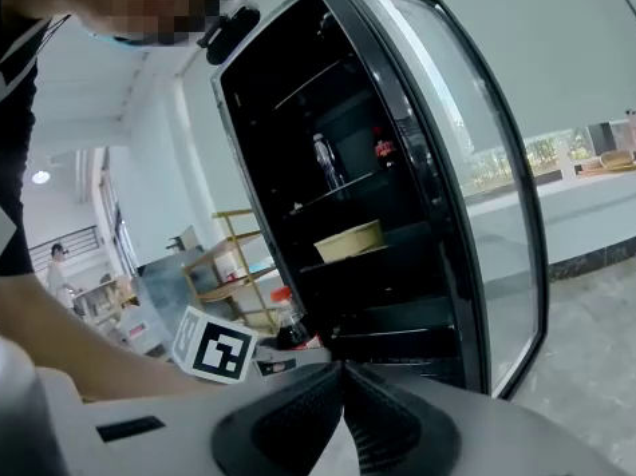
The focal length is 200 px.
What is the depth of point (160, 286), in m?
1.018
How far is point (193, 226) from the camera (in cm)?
136.4
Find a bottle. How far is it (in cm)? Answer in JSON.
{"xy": [326, 157], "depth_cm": 58.8}
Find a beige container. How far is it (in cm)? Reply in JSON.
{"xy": [364, 237], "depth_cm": 42.6}
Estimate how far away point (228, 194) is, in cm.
136.7
